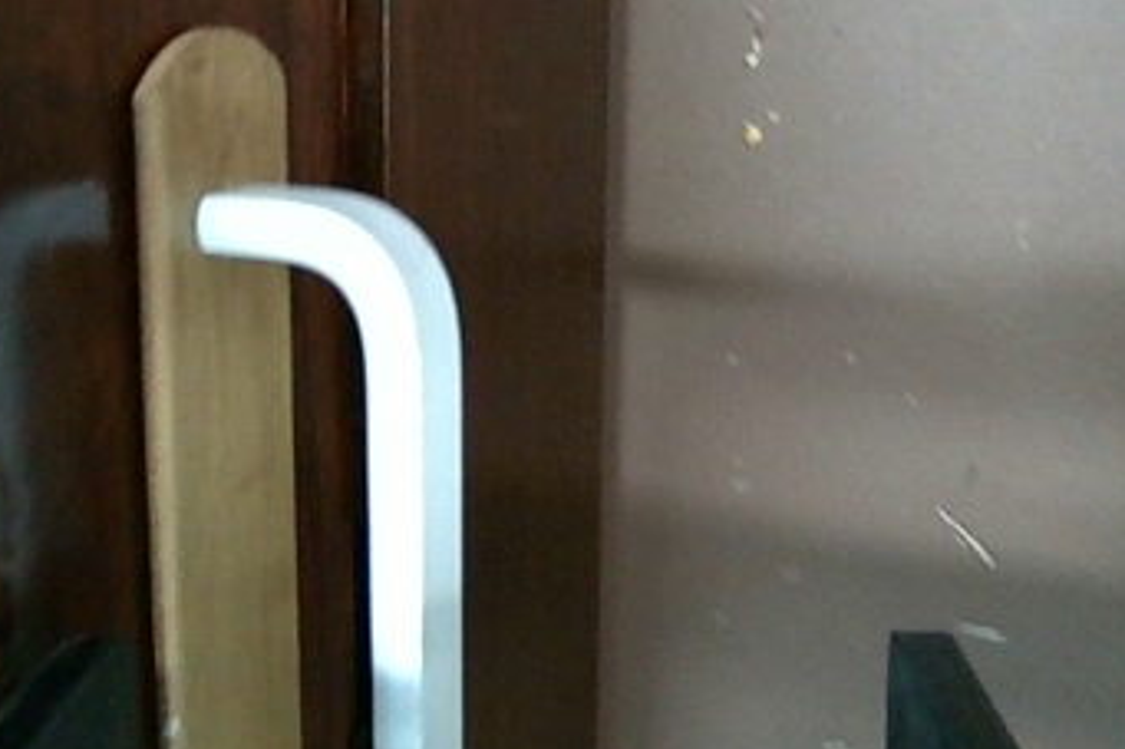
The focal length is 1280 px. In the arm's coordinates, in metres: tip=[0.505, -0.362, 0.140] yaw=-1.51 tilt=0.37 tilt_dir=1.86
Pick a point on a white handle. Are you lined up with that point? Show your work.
White handle: pixel (354, 239)
Where the gripper would land: (775, 356)
Offset right in the image ≈ -0.015 m
Offset up in the image ≈ 0.059 m
Image right, in the arm's axes = (cos(yaw), sin(yaw)) = (cos(-1.51), sin(-1.51)) = (0.061, -0.998)
Image up, in the arm's axes = (-sin(yaw), cos(yaw)) = (0.998, 0.061)
Move = offset right × image right + offset up × image up = -0.015 × (0.061, -0.998) + 0.059 × (0.998, 0.061) = (0.058, 0.019) m
New position = tip + move = (0.505, -0.362) + (0.058, 0.019) = (0.563, -0.343) m
Length of the move = √(0.058² + 0.019²) = 0.061 m
Lined up (within 0.02 m)? 0.061 ≥ 0.02, so no
